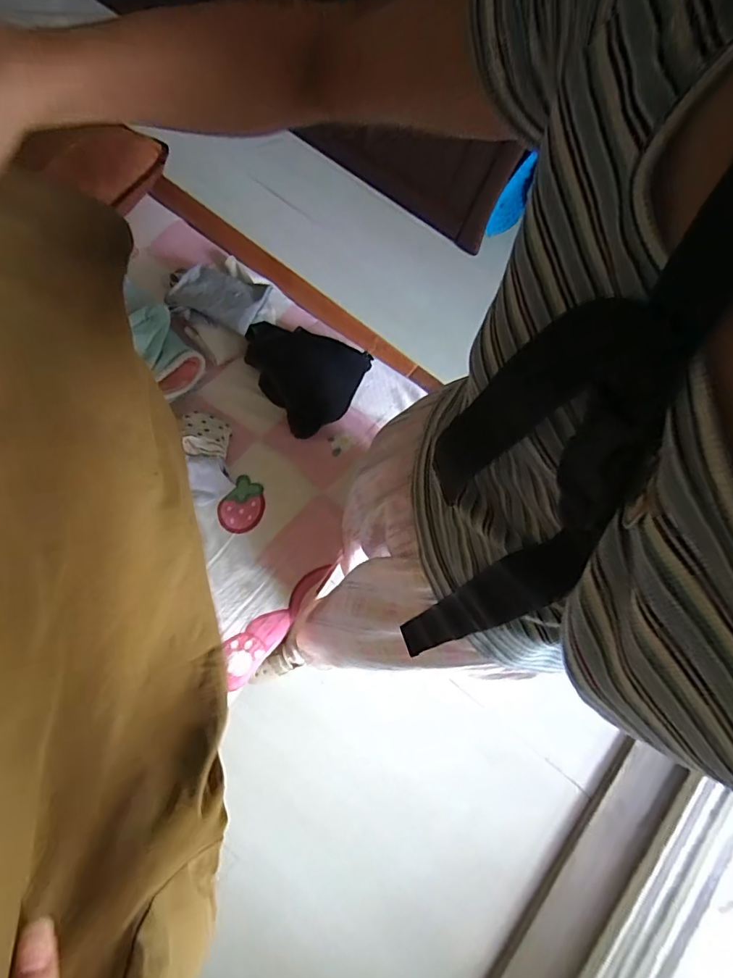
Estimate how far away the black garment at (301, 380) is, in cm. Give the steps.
Endpoints: (244, 360), (372, 360)
Actual span ≈ 22.9 cm
Apparent span = 372 - 244 = 128 px
Focal length ≈ 510 px
Distance = focal length * actual span / apparent span = 510 * 22.9 / 128 = 91.2 cm
